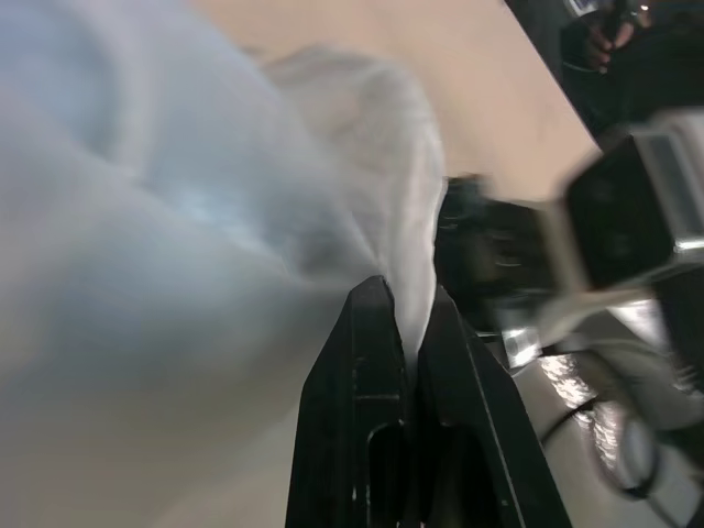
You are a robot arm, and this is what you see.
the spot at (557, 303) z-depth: 14.4 cm
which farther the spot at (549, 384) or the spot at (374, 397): The spot at (549, 384)
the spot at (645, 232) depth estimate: 11.4 cm
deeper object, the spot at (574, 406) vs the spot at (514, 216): The spot at (574, 406)
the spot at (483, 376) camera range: 6.4 cm
